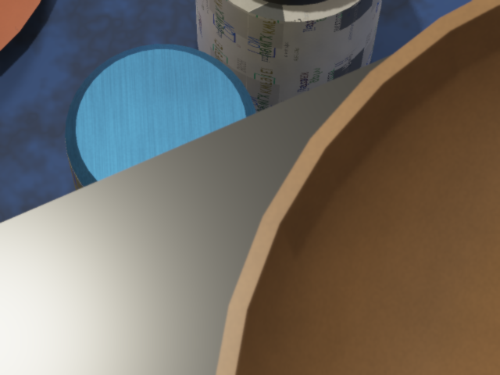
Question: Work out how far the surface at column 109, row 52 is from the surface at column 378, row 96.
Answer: I get 43.2 centimeters.

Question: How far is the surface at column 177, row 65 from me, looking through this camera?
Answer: About 56.4 centimeters.

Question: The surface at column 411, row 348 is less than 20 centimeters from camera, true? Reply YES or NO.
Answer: NO

